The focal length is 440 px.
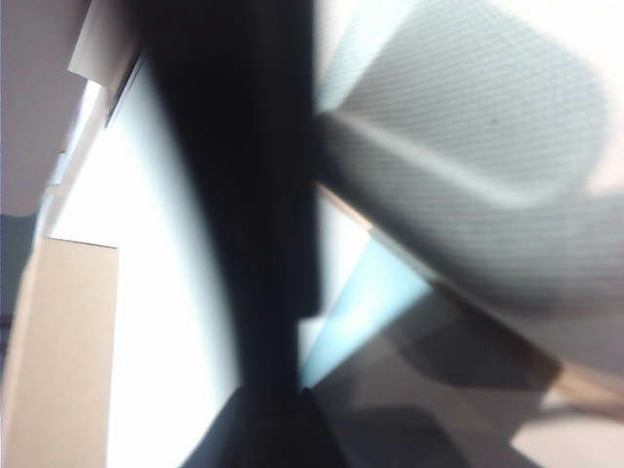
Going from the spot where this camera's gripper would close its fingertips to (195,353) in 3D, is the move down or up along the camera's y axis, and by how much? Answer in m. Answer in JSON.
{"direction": "down", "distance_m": 0.029}

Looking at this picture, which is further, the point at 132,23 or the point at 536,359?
the point at 132,23

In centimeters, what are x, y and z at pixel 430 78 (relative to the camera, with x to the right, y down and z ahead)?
(3.7, -5.0, 14.5)

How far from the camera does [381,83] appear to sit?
0.537 feet

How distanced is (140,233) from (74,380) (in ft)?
0.403

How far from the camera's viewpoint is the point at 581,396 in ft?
0.307

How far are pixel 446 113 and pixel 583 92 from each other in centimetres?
3.9

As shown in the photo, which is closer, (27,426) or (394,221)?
(394,221)

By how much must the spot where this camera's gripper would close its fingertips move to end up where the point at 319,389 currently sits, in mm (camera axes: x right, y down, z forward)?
(10, 19, 64)

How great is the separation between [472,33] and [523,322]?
0.086 metres

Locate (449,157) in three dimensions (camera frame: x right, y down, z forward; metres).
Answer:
(0.039, -0.022, 0.132)

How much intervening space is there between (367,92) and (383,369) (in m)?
0.101

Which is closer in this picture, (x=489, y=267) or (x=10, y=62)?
(x=489, y=267)

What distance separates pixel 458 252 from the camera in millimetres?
124

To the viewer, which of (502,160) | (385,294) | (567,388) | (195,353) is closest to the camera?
(567,388)

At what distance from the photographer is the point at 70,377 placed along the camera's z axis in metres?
0.342

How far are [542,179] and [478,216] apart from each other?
1.9 cm

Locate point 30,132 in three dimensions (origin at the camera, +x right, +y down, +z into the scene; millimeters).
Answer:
(-464, -163, 720)

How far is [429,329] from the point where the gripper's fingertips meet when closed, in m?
0.053

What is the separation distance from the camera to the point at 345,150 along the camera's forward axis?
0.563 feet

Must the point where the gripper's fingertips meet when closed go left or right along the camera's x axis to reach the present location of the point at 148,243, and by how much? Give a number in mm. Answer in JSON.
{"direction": "left", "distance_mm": 123}

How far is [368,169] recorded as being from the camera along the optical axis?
0.527ft

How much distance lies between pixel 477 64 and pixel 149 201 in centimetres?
29.9

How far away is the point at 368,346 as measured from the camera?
14.5 centimetres

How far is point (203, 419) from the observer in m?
0.223

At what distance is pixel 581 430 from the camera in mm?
93

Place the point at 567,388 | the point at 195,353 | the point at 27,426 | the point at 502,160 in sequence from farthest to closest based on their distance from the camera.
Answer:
the point at 27,426 > the point at 195,353 > the point at 502,160 > the point at 567,388
